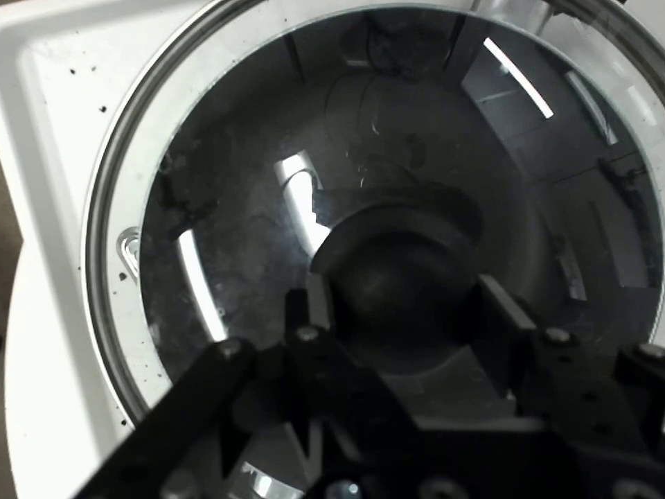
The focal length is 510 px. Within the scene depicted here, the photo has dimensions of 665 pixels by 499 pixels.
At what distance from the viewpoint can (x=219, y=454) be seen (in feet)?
0.322

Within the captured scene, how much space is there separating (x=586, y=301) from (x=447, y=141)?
86mm

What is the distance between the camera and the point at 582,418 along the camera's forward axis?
94 mm

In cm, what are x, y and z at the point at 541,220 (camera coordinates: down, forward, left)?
(-1.2, 21.4, -8.5)

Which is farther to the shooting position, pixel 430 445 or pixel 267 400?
pixel 267 400

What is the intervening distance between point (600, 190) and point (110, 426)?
401mm

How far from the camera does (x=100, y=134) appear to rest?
1.172ft

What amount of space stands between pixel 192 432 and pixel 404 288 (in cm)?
8.3

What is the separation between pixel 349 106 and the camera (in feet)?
0.691

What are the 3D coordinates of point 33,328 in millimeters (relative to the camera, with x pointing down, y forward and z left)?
(64, 402, 244)

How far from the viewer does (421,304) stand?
155mm

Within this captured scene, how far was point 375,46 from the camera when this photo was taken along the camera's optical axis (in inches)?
8.14

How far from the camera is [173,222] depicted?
0.213 m

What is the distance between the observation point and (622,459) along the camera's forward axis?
0.082 metres

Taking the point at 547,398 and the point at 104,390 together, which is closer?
the point at 547,398

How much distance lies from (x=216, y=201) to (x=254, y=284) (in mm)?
39

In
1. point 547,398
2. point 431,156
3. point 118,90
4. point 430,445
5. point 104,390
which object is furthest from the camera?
point 104,390
